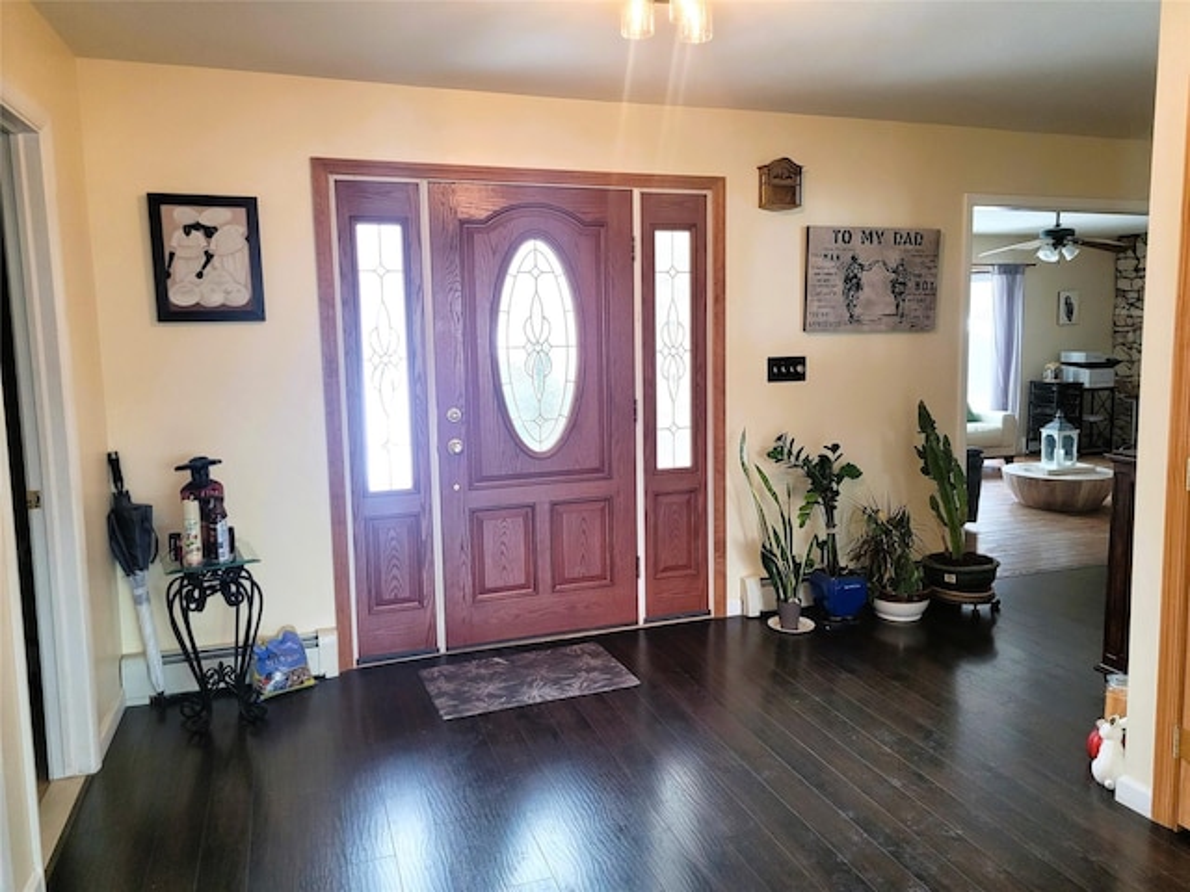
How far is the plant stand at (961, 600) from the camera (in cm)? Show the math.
Opposite edges: (931, 601), (1001, 602)
Real size ~ 34.4 cm
Size in pixels = sqrt((1001 - 931)**2 + (602 - 601)**2) = 70 px
Focal length ~ 870 px
Distance = focal length * real size / size in pixels = 870 * 34.4 / 70 = 427.5 cm
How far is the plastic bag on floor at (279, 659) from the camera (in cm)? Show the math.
Opposite edges: (281, 629), (300, 689)
Real size ~ 24.9 cm
Size in pixels = sqrt((300 - 281)**2 + (689 - 629)**2) = 63 px
Distance = focal length * real size / size in pixels = 870 * 24.9 / 63 = 343.9 cm
